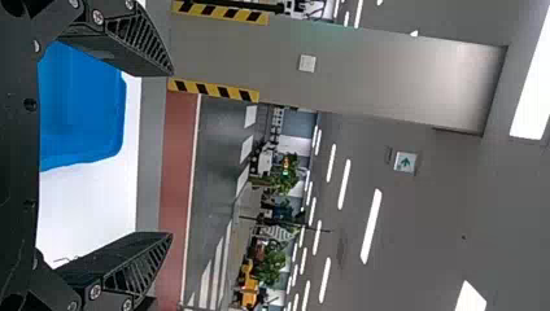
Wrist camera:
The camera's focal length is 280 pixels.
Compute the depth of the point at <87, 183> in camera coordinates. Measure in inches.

About 20 in

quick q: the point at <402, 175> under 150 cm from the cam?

No

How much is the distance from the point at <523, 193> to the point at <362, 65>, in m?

About 1.42 m

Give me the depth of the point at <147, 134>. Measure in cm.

About 221 cm

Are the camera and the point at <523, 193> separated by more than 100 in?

No

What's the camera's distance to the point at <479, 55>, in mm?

About 2208 mm

